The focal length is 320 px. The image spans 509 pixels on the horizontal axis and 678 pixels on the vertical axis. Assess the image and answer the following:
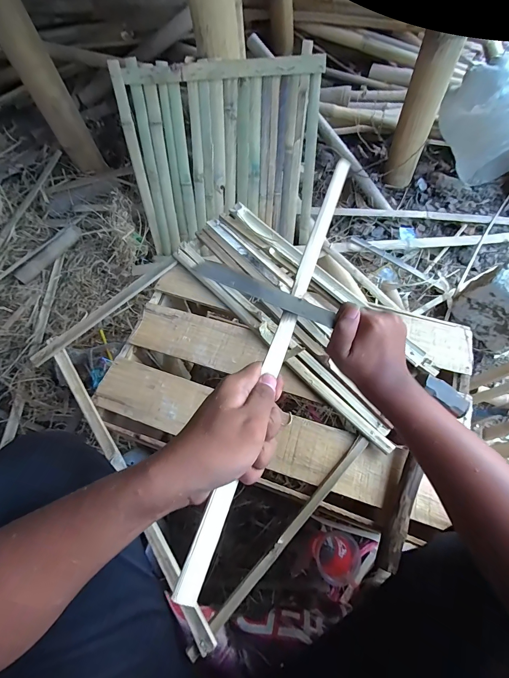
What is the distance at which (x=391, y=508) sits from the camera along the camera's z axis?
0.44 metres

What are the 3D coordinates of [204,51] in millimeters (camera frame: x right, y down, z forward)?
(-115, -661, 728)

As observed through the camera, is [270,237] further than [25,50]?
No

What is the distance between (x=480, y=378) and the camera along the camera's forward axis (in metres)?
0.82

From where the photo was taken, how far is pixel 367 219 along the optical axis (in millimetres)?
1054

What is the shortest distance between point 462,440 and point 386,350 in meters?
0.11

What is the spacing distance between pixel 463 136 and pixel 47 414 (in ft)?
4.95

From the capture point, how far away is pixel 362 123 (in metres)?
1.05

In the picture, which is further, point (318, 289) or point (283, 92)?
point (283, 92)

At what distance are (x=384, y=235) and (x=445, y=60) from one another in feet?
1.44

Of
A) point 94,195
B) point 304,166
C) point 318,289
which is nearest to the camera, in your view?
point 318,289

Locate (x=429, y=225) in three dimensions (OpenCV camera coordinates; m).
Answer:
(0.576, -0.375, 1.048)

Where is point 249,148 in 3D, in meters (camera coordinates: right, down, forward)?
(-0.014, -0.500, 0.834)

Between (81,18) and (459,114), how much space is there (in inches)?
54.80

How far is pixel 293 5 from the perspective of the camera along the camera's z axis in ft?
3.65

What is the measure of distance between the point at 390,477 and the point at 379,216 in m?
0.86

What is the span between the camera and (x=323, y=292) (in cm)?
59.7

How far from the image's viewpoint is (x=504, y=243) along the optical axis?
1.00 meters

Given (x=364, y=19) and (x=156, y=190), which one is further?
(x=364, y=19)

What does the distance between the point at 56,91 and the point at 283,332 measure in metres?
1.08

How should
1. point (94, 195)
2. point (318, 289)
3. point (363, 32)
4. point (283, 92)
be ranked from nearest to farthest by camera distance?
point (318, 289) → point (283, 92) → point (94, 195) → point (363, 32)

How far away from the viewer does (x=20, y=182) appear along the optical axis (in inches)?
40.77

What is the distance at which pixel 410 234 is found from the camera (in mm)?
1026
